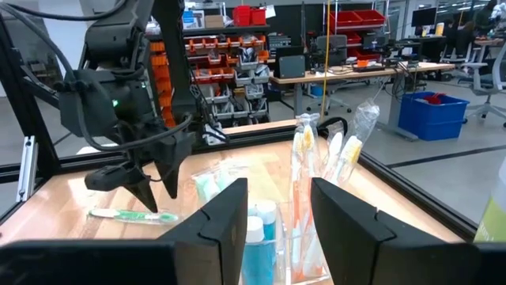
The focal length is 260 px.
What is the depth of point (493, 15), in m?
3.976
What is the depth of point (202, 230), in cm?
6.3
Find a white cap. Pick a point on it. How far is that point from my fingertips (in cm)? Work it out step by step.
Where the fingertips would meet: pixel (280, 187), depth ≈ 10.9 cm
White cap: pixel (255, 224), depth ≈ 28.0 cm
Ahead = object depth − fingertip depth = 28.0 − 10.9 = 17.1 cm
Right of the fingertips ≈ -1.0 cm
Down from the fingertips ≈ 7.0 cm
Distance = √(ahead² + right² + down²) = √(17.1² + (-1.0)² + 7.0²) = 18.5 cm
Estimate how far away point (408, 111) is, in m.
2.858
